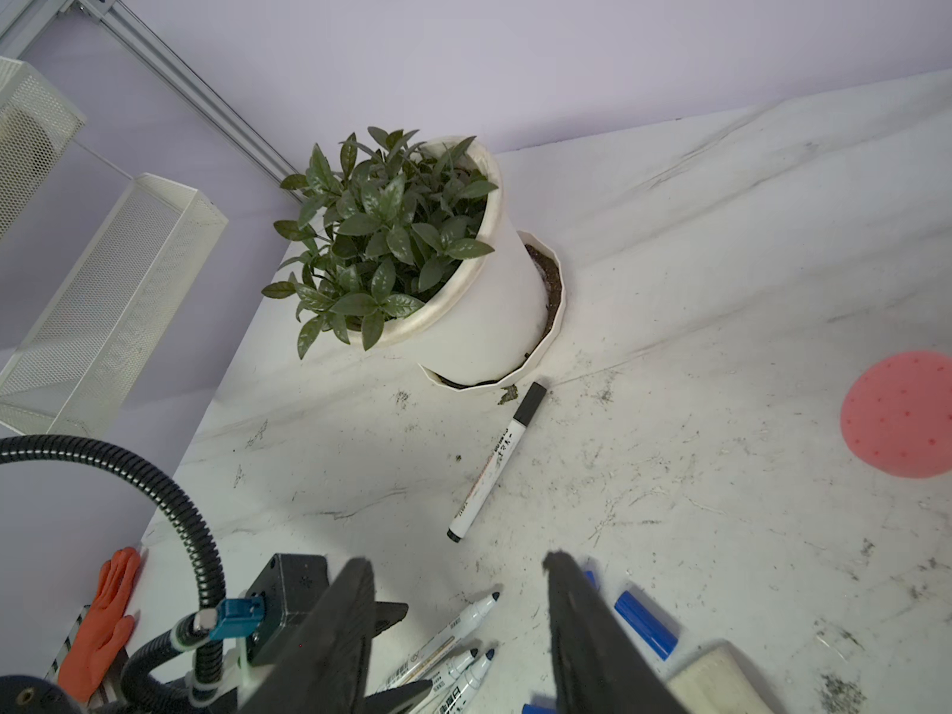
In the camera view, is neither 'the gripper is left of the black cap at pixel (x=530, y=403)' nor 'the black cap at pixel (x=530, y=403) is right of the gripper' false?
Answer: Yes
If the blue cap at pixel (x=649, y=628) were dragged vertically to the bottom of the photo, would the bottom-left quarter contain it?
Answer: No
